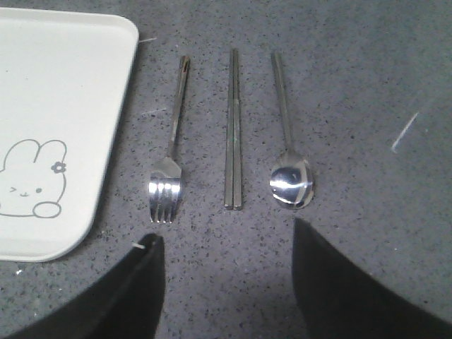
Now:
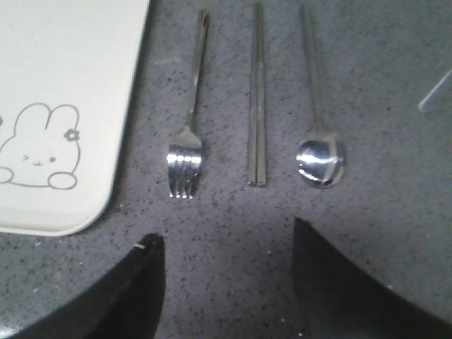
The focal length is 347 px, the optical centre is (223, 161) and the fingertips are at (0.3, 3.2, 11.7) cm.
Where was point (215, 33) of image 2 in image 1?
[195, 75]
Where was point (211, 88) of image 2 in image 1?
[191, 122]
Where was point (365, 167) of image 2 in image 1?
[333, 188]
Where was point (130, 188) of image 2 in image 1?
[112, 215]
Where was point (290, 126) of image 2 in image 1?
[264, 154]
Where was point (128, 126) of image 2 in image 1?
[113, 158]
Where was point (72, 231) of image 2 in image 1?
[54, 256]
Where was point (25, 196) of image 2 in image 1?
[9, 226]
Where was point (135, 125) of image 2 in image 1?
[120, 157]
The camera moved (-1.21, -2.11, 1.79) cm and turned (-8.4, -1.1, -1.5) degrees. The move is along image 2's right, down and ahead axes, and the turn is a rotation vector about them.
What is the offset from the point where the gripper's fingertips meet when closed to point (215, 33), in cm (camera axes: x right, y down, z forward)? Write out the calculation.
In image 1: (195, 75)
Lens distortion: small
Without the rotation = (195, 75) rotated by (8.4, 1.1, 1.5) degrees = (204, 18)
Parallax in y = 18 - 33 = -15 px
Pixels from centre = 18 - 161 = -143 px
Depth = (focal length × move down - pixels from centre × move ahead) / parallax = (347 × (-2.11) - (-143) × 1.79) / (-15) = (-732.17 - (-255.97)) / (-15) = -476.2 / (-15) = 31.7 cm
Right of the camera = (x - centre x) × depth / focal length = (215 - 223) × 31.7 / 347 = -0.7 cm
Down from the camera = (y - centre y) × depth / focal length = (33 - 161) × 31.7 / 347 = -11.7 cm
Offset = (right, down, depth) - fingertips = (-0.7, -11.7, 31.7) - (0.3, 3.2, 11.7) = (-1.0, -14.9, 20.0) cm
Would closing now pinch that exact spot? no
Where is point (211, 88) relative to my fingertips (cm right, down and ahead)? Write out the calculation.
In image 1: (191, 122)
Lens distortion: small
Without the rotation = (191, 122) rotated by (8.4, 1.1, 1.5) degrees = (199, 69)
Parallax in y = 69 - 88 = -19 px
Pixels from centre = 69 - 161 = -92 px
Depth = (focal length × move down - pixels from centre × move ahead) / parallax = (347 × (-2.11) - (-92) × 1.79) / (-19) = (-732.17 - (-164.68)) / (-19) = -567.49 / (-19) = 29.9 cm
Right of the camera = (x - centre x) × depth / focal length = (211 - 223) × 29.9 / 347 = -1.0 cm
Down from the camera = (y - centre y) × depth / focal length = (88 - 161) × 29.9 / 347 = -6.3 cm
Offset = (right, down, depth) - fingertips = (-1.0, -6.3, 29.9) - (0.3, 3.2, 11.7) = (-1.3, -9.5, 18.2) cm
Would closing now pinch that exact spot? no
